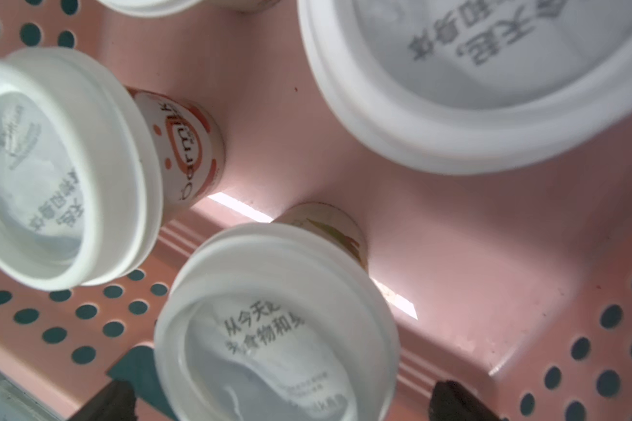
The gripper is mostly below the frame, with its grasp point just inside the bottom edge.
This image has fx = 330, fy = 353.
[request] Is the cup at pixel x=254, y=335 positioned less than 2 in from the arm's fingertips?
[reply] Yes
